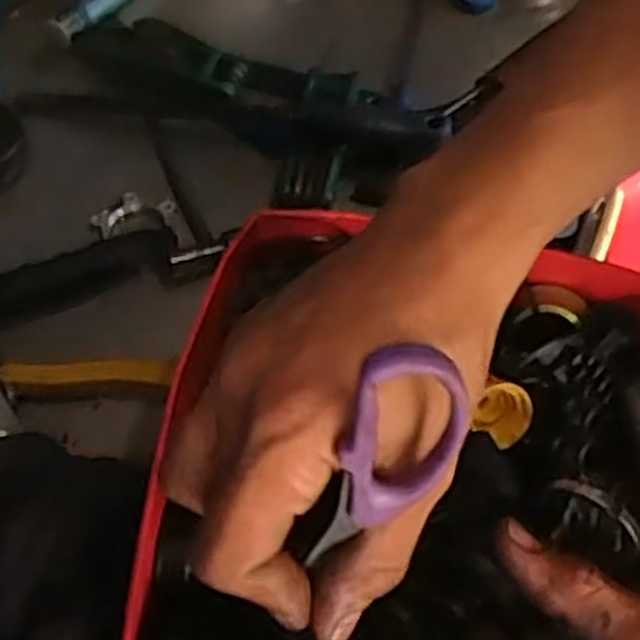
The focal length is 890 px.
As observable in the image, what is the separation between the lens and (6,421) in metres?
0.445

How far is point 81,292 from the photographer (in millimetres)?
505

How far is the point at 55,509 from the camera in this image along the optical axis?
364mm

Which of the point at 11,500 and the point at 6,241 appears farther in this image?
the point at 6,241

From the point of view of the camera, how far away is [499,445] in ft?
1.155

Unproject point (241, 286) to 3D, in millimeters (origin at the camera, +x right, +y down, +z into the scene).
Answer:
(-33, -15, 385)

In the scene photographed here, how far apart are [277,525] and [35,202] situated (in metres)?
0.358

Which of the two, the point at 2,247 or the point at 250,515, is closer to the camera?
the point at 250,515

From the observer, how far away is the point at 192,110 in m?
0.564

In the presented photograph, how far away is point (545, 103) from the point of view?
12.13 inches

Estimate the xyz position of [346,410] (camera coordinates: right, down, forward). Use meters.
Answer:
(0.008, 0.026, 0.260)

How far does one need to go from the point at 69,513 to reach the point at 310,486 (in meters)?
0.142

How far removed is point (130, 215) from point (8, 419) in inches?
5.83

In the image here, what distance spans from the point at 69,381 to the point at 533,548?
0.859 feet

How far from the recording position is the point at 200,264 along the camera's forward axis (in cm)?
51.3

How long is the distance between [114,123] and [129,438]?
210 mm

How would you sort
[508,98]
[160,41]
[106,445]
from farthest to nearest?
[160,41], [106,445], [508,98]

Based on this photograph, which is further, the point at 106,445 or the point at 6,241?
the point at 6,241

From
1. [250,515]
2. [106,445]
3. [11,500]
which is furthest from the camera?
[106,445]

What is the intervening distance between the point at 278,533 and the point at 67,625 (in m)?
0.128

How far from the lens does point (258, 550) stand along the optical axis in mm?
265

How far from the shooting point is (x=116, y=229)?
0.531m

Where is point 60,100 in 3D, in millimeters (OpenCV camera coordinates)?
(-168, -142, 573)
